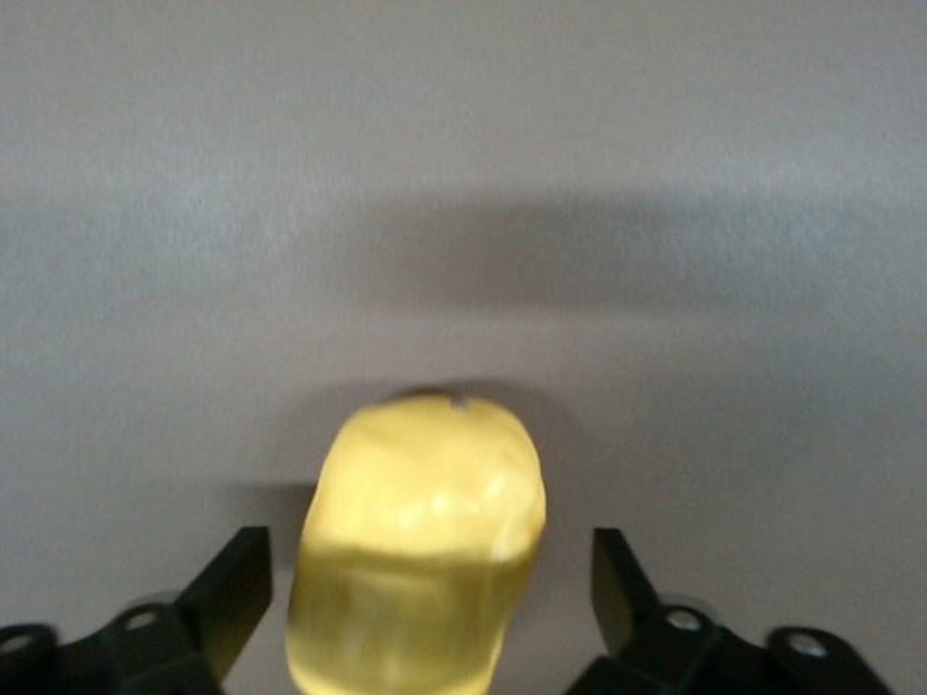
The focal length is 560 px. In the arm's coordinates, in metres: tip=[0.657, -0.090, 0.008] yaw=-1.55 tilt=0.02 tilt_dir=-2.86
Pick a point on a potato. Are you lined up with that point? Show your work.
Potato: at (420, 535)
Where the gripper would land: (432, 565)
Error right in the image ~ -0.001 m
Error up in the image ~ 0.024 m
Image right, in the arm's axes = (cos(yaw), sin(yaw)) = (cos(-1.55), sin(-1.55)) = (0.021, -1.000)
Image up, in the arm's axes = (-sin(yaw), cos(yaw)) = (1.000, 0.021)
Move = error right * image right + error up * image up = -0.001 * (0.021, -1.000) + 0.024 * (1.000, 0.021) = (0.024, 0.002) m
Goal = tip + move = (0.657, -0.090) + (0.024, 0.002) = (0.681, -0.088) m
Distance to move = sqrt(0.024**2 + 0.002**2) = 0.024 m
Lined up (within 0.02 m)? 0.024 >= 0.02, so no
